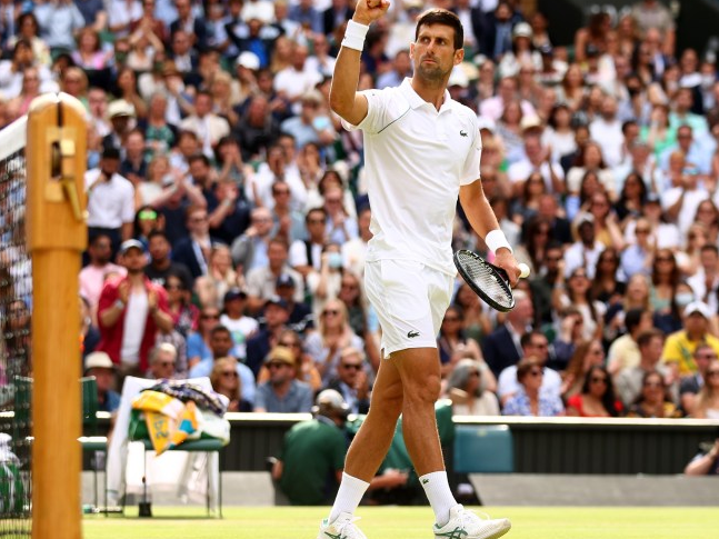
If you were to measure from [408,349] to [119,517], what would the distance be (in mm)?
5890

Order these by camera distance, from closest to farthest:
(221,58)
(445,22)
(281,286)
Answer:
(445,22) < (281,286) < (221,58)

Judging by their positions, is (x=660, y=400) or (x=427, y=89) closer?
(x=427, y=89)

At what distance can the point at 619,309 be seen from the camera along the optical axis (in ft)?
62.7

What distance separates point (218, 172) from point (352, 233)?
1.78 meters

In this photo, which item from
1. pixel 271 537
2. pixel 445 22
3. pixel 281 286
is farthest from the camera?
pixel 281 286

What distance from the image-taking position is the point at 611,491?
16.0 meters

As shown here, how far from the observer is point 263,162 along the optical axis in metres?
20.0

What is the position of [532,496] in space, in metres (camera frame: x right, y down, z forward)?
(1.45, 1.89, 15.72)

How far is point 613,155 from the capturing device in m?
22.1

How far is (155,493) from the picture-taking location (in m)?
14.7

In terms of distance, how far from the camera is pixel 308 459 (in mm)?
15011

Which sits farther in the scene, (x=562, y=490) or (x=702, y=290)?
(x=702, y=290)

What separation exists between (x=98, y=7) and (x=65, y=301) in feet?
57.1

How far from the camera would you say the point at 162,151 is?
19.5 meters

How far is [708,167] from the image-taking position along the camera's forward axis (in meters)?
22.3

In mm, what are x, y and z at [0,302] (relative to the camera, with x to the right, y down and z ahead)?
(-1083, 101, 5701)

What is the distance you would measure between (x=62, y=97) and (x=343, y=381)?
11.6 m

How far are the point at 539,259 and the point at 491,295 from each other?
11.6 metres

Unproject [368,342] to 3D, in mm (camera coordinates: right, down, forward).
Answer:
(84, 692, 17806)

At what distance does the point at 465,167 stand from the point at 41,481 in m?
3.66

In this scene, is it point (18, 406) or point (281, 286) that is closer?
point (18, 406)

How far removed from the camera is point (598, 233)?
20.2 meters
